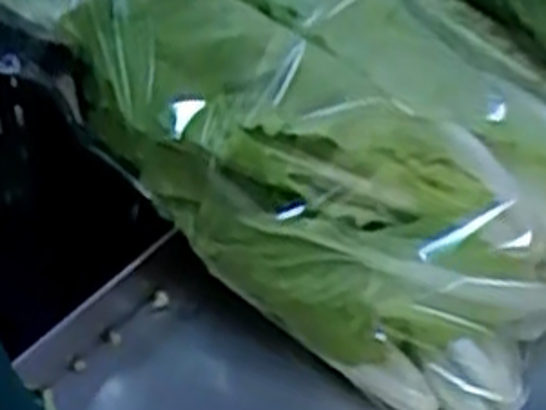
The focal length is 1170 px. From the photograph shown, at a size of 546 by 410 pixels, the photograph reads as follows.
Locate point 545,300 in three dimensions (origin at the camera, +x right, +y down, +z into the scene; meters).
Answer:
(0.149, 0.053, 0.649)

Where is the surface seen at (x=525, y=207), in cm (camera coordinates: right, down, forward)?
(14.1, 0.2, 66.5)

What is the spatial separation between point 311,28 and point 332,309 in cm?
16.4

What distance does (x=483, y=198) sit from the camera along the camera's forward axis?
0.652 metres

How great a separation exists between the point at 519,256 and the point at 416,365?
90 mm

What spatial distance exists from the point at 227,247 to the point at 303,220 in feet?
0.151

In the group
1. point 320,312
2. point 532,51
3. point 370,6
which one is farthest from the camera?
point 532,51

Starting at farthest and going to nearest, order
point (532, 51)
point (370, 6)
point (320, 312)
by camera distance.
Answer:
1. point (532, 51)
2. point (370, 6)
3. point (320, 312)

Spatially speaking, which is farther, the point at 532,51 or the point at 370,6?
the point at 532,51

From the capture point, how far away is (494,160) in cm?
66.2

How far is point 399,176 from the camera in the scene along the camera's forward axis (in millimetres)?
654

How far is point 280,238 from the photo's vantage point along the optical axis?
0.649 metres

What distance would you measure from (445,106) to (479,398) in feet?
0.540

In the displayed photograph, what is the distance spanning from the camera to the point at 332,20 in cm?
67.6

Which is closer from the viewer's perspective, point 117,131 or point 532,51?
point 117,131

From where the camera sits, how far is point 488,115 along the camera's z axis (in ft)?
2.229

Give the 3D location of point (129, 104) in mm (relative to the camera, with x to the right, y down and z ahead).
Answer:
(-81, -57, 657)

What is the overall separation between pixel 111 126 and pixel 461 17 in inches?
9.43

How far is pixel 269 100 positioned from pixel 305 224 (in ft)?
0.234

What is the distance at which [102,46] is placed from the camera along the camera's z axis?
0.643m

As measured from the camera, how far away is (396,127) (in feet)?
2.106

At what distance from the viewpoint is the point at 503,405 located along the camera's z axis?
63.5 cm
